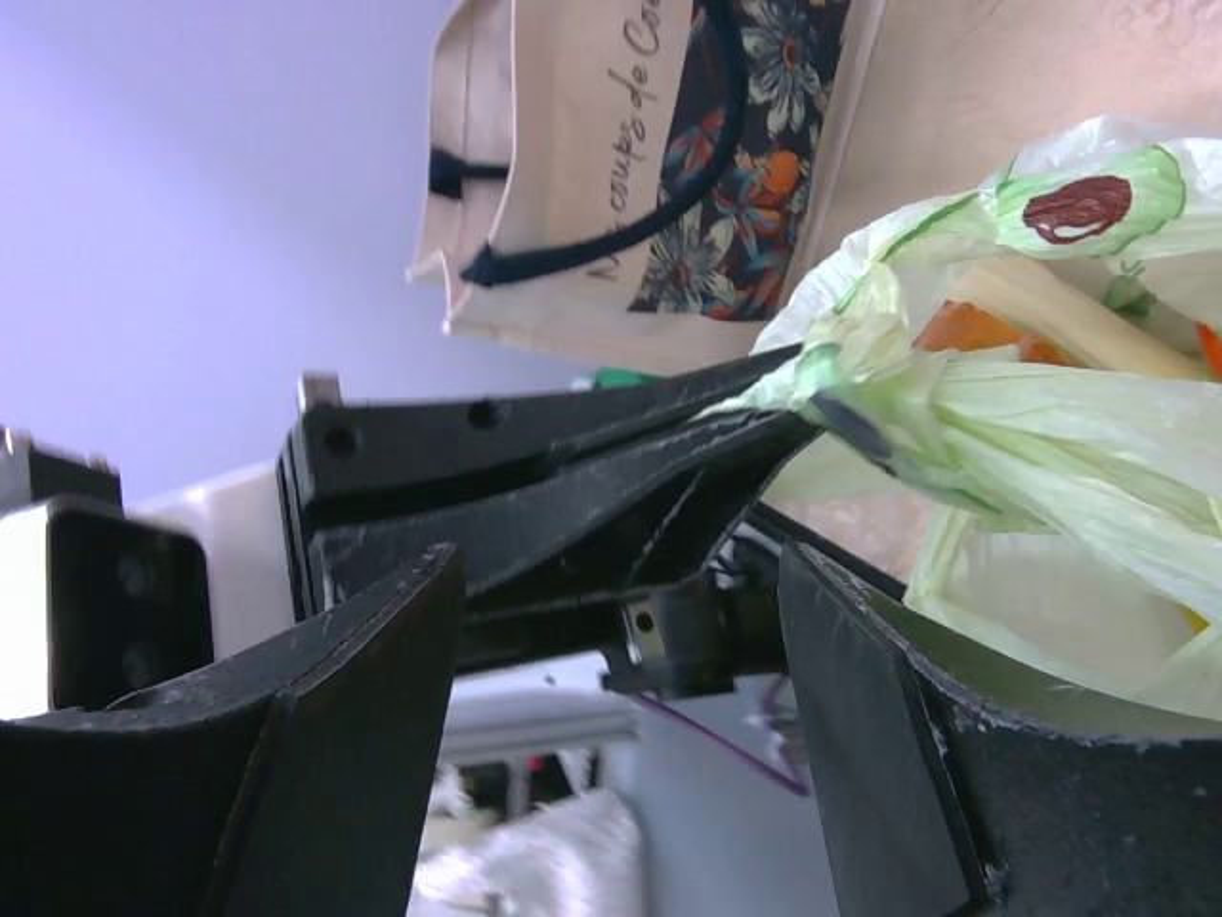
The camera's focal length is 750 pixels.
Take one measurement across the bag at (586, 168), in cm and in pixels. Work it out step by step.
Actual size: about 27.1 cm
Edge pixels: (432, 151), (808, 193)
Size in the image = sqrt((808 - 432)^2 + (193 - 151)^2) = 378 px
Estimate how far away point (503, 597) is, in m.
0.173
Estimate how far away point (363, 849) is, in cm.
9.4
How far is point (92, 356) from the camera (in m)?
0.582
